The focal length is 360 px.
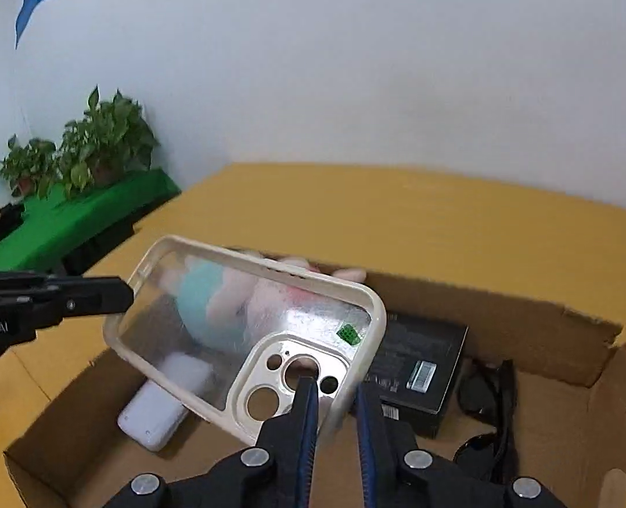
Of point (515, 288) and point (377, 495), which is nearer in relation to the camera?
point (377, 495)

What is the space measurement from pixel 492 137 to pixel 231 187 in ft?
2.03

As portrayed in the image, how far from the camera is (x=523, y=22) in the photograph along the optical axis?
0.50 m

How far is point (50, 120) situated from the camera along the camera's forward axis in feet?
4.78

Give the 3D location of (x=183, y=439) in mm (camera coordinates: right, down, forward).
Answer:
(-127, 172, 291)

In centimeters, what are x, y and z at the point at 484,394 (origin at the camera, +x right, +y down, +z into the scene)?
(15.4, 12.4, 27.8)

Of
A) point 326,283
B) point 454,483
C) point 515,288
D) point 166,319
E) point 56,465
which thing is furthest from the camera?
point 515,288

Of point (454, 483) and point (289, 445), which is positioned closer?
point (454, 483)

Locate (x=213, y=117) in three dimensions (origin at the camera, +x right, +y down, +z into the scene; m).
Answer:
(-0.299, -0.415, 0.996)

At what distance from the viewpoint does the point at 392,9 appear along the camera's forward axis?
0.62 m

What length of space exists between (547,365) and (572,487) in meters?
0.13

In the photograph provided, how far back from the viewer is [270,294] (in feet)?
0.54

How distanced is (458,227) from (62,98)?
1801 millimetres

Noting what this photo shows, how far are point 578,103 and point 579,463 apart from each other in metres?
0.67

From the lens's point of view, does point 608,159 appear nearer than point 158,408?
No

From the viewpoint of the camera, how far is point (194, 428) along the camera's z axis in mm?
300

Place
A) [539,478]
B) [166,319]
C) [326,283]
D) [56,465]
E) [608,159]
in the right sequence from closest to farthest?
1. [326,283]
2. [166,319]
3. [539,478]
4. [56,465]
5. [608,159]

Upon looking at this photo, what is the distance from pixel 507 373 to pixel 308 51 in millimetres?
790

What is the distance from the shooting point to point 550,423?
0.24m

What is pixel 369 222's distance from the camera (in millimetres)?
608

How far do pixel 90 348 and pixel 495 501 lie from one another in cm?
53.2

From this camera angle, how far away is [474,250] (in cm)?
49.9

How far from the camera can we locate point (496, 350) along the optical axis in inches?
11.93
